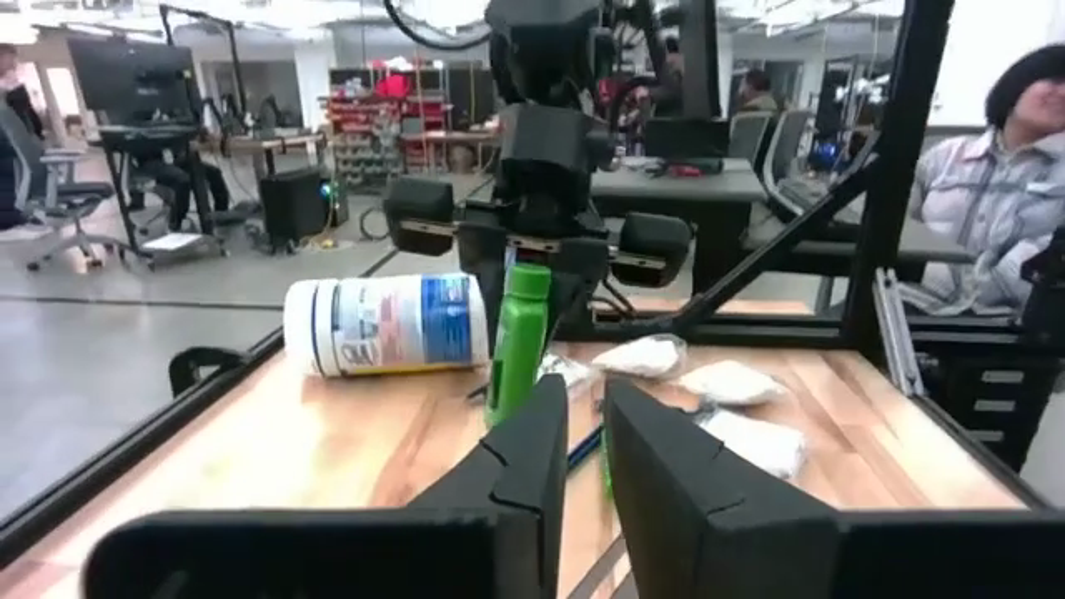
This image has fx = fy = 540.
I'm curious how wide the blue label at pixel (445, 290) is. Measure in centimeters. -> 5 cm
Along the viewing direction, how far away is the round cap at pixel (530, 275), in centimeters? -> 29 cm
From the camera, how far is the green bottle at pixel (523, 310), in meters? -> 0.29 m
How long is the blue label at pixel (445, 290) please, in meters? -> 0.09 m
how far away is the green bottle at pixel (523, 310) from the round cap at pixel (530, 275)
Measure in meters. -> 0.02 m
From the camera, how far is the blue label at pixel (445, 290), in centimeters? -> 58 cm
